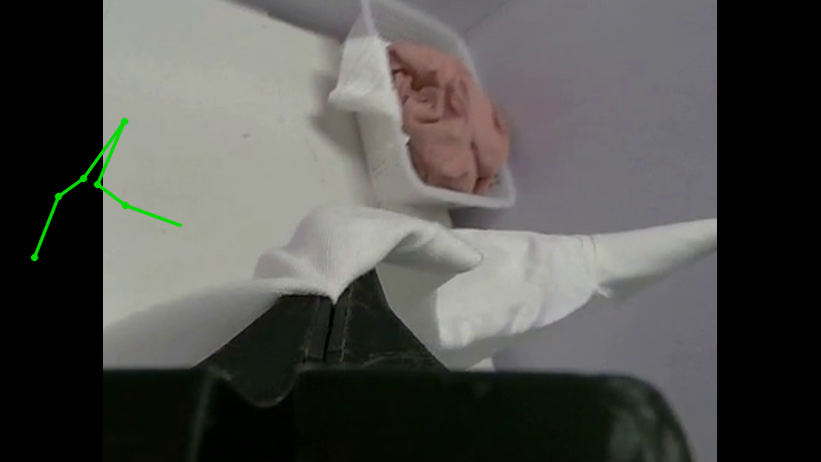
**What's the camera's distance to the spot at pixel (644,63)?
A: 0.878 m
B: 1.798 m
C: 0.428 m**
A

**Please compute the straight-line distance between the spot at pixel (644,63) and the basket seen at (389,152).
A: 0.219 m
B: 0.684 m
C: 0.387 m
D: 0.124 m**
C

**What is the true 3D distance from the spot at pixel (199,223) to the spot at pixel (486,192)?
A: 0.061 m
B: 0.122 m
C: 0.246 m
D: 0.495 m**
D

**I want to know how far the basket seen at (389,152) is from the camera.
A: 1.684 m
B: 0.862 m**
B

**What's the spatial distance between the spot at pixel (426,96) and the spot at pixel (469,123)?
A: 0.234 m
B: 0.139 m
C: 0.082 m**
C

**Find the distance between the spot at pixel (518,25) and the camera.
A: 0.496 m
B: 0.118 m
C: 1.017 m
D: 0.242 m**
C

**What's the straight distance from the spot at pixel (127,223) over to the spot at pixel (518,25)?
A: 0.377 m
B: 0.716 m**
B

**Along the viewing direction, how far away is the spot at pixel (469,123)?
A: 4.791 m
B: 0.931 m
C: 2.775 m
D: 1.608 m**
B

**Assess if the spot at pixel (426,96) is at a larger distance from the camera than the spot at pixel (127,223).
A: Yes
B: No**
A

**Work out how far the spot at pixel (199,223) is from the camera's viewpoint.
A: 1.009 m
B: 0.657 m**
B

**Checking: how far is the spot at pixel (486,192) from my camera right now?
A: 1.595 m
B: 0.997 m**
B

